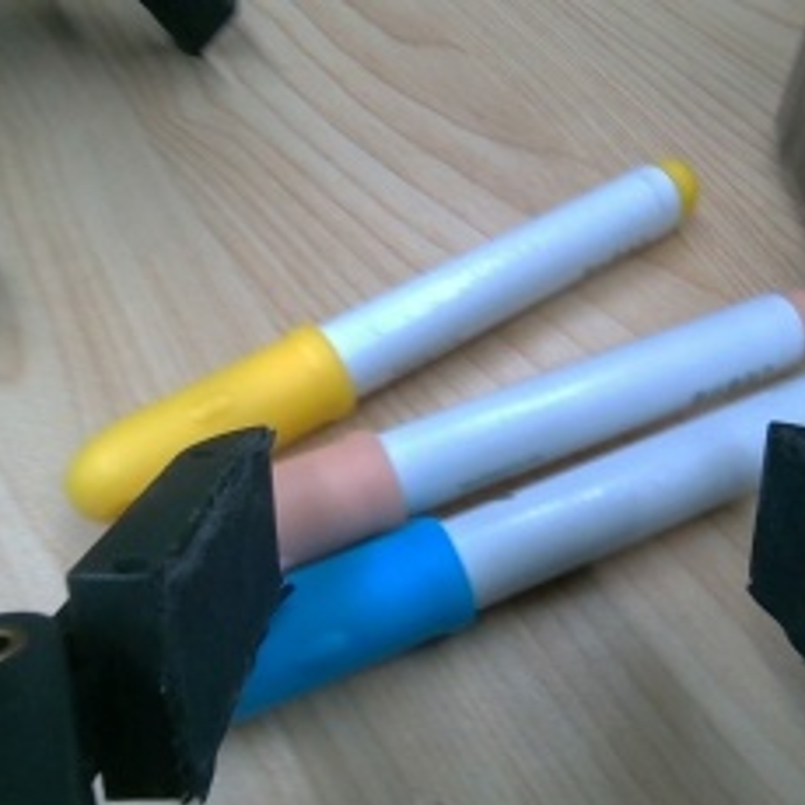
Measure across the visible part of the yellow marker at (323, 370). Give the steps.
Real size ≈ 13.2 cm
Edges: (71, 497), (697, 184)
Size in the image = √((697 - 71)² + (497 - 184)²) = 700 px
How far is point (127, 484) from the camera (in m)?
0.114
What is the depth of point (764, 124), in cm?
19.2
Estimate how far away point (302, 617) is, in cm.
10.4
